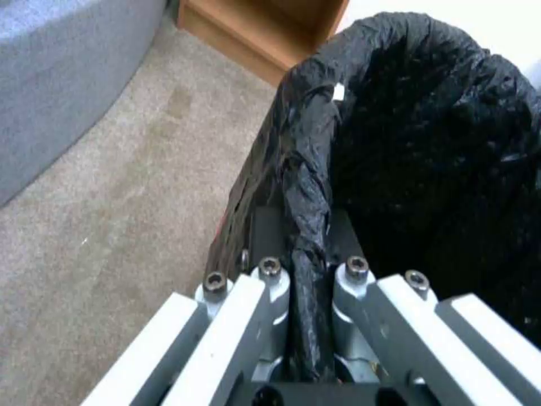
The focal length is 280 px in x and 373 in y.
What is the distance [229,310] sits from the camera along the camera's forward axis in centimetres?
6.6

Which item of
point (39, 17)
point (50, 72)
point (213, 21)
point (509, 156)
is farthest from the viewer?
point (213, 21)

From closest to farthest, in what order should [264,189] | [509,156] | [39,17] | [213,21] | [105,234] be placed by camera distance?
[264,189], [509,156], [39,17], [105,234], [213,21]

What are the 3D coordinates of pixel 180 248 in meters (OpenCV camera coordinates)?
(-0.151, 0.056, 0.453)

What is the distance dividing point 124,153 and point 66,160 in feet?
0.29

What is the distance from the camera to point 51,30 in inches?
13.34

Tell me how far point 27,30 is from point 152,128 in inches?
9.77

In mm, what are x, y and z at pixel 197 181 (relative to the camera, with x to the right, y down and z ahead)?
(-145, -31, 539)

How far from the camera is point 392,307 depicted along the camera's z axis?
63 mm

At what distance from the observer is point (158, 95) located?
60.8 cm

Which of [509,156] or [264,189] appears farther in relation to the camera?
[509,156]

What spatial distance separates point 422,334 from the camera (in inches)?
2.20

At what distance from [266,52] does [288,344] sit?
0.79 metres

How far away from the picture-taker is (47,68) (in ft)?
1.15

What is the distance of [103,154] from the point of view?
47.8cm

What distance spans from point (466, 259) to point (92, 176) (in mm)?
506

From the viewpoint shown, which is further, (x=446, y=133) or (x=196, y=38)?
(x=196, y=38)

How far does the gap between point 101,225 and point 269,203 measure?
1.317 feet

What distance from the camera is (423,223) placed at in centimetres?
22.8

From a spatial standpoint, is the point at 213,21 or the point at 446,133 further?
the point at 213,21

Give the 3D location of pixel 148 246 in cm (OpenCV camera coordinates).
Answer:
(-19.3, 5.1, 43.2)

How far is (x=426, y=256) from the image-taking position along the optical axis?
239 mm

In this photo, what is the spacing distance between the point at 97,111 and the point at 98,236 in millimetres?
190
